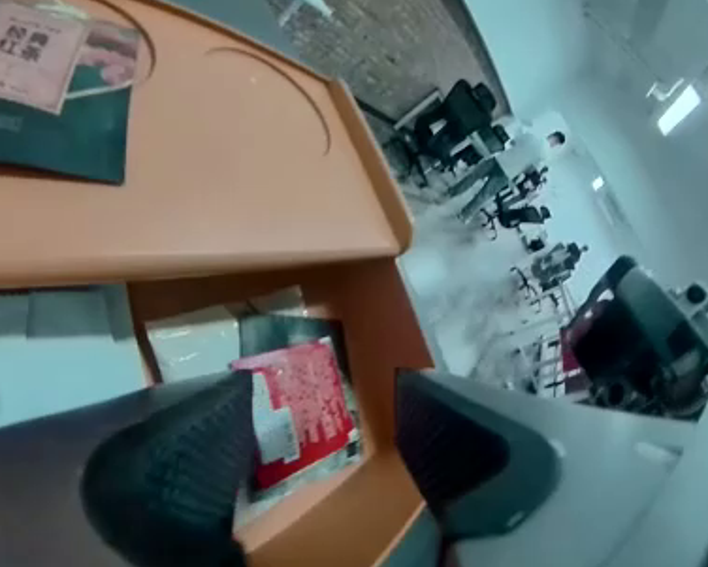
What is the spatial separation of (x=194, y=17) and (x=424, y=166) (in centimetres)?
317.3

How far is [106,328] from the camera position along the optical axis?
0.084 m

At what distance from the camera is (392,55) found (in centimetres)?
197.8

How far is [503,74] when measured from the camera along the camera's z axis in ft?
8.468

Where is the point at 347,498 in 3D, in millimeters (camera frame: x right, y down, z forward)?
(-1, 119, 143)

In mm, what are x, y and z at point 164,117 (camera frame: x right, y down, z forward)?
(-64, -55, 73)

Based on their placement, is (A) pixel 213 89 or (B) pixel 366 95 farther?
(B) pixel 366 95

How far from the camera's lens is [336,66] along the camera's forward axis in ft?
6.192

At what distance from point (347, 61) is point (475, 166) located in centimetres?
208.7

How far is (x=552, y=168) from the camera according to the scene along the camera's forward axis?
12.878 ft

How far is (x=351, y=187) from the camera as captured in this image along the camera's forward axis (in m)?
0.148

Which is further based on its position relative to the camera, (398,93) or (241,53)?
(398,93)

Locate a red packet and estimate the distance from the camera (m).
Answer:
(300, 407), 0.136 m

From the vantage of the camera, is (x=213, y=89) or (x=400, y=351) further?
(x=400, y=351)

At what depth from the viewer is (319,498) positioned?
142 millimetres

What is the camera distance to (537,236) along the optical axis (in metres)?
4.525

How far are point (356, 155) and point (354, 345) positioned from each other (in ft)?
0.403

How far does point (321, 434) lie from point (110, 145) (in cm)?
15.1
